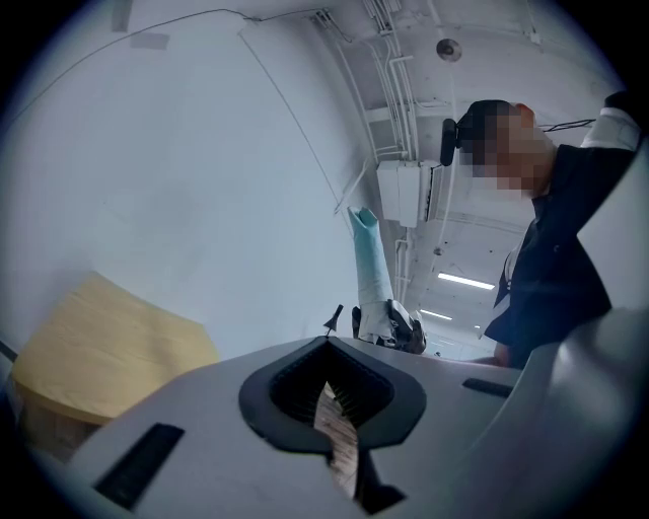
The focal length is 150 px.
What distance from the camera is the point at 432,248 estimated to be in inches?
132.44

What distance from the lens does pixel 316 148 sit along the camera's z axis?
1103mm

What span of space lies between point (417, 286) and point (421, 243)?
2.245 m

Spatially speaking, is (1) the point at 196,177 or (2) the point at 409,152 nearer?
(1) the point at 196,177

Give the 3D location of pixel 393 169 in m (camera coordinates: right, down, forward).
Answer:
(0.821, -1.075, 1.576)

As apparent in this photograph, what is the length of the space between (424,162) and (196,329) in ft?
8.152

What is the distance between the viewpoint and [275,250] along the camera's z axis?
3.285ft

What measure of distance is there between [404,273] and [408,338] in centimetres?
337.2

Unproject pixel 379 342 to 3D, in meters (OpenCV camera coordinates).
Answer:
(0.093, 0.139, 0.234)

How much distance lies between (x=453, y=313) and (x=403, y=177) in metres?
6.143

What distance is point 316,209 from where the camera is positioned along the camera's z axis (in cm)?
125.9

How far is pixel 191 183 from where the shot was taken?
521 mm

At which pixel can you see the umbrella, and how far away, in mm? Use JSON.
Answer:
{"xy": [369, 263], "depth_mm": 295}

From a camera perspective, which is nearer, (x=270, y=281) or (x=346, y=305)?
(x=270, y=281)

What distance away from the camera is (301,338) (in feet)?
4.633

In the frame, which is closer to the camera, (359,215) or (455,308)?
(359,215)

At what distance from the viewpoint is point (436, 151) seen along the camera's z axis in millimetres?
1512

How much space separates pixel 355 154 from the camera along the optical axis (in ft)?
5.188
